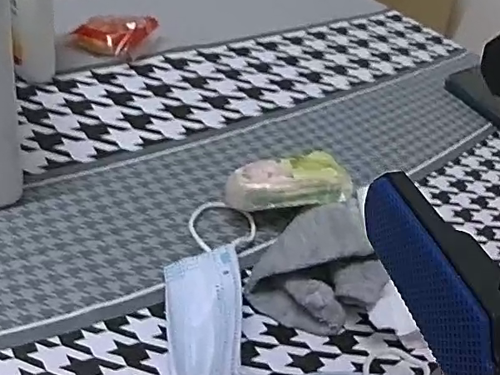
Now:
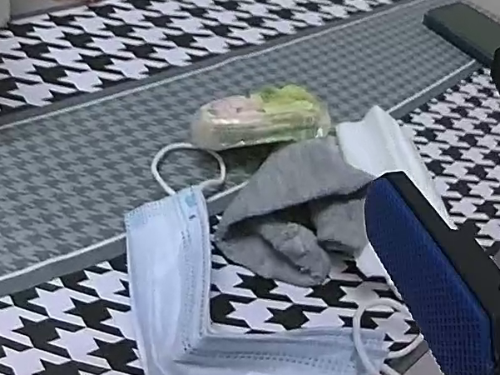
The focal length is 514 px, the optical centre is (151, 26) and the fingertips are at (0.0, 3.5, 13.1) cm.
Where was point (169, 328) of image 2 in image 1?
[203, 368]
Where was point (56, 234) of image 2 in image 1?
[101, 282]
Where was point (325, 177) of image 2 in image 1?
[345, 238]
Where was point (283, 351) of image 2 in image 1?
out of view
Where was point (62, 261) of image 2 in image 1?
[106, 307]
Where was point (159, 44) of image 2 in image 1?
[196, 105]
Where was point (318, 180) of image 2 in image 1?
[338, 241]
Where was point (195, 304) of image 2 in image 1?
[227, 348]
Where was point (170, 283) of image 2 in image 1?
[204, 329]
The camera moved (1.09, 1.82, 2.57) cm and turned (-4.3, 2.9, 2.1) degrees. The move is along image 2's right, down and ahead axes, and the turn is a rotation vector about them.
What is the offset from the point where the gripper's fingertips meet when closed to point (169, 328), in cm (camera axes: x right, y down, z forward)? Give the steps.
In image 1: (203, 368)
Lens distortion: too large to triangulate
Depth by eye ≈ 16.3 cm
Right of the camera ≈ 0.6 cm
Down from the camera ≈ 10.9 cm
From the fingertips = (right, down, depth) - fingertips = (0.6, 10.9, 16.3) - (0.0, 3.5, 13.1) = (0.6, 7.4, 3.2) cm
Between the fingers? no
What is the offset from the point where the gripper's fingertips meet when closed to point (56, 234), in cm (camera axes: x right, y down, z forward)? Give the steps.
In image 1: (101, 282)
Lens distortion: too large to triangulate
Depth by eye ≈ 22.8 cm
Right of the camera ≈ -4.6 cm
Down from the camera ≈ 9.9 cm
From the fingertips = (right, down, depth) - fingertips = (-4.6, 9.9, 22.8) - (0.0, 3.5, 13.1) = (-4.6, 6.4, 9.7) cm
Between the fingers? no
